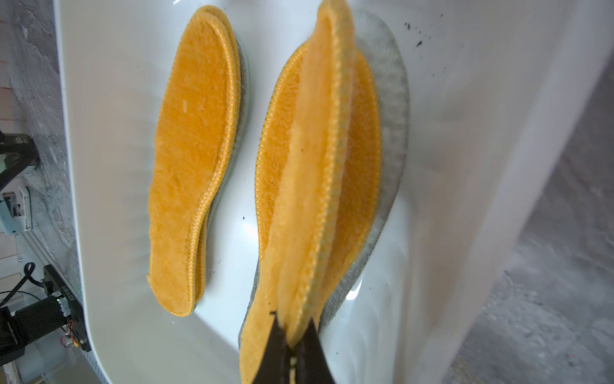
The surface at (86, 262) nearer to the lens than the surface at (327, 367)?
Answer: Nope
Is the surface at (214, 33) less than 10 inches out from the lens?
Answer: Yep
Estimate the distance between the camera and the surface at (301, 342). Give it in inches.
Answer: I'd say 3 inches.
